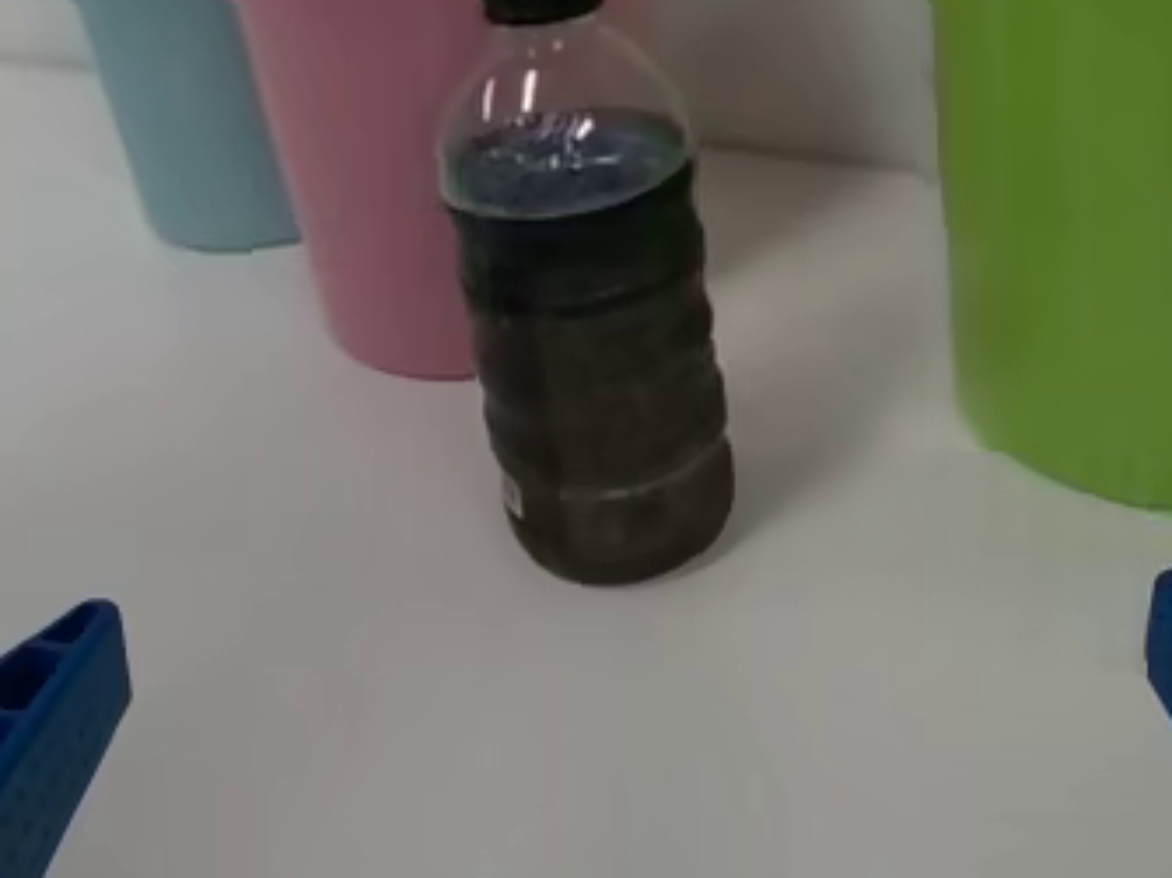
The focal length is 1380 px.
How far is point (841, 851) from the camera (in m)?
0.30
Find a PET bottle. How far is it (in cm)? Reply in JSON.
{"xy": [589, 264], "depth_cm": 34.7}
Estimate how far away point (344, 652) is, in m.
0.38
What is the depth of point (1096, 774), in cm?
31.1
